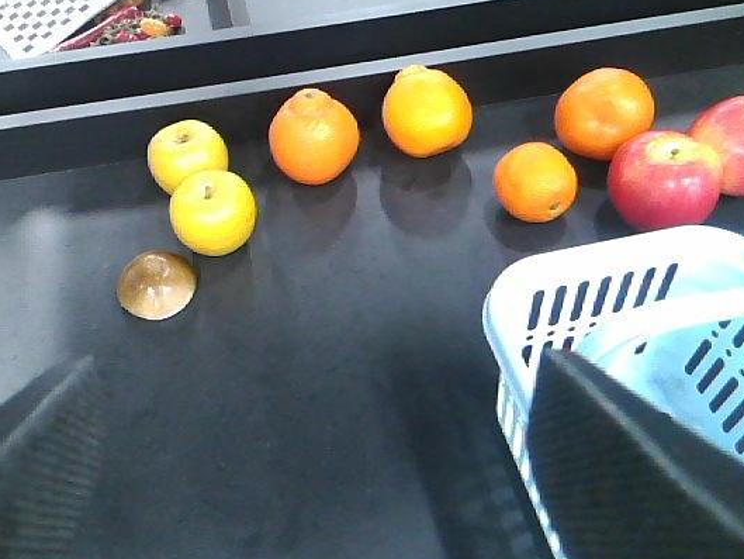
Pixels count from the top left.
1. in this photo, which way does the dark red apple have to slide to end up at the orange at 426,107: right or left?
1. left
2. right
1
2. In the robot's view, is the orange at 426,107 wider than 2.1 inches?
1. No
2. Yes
2
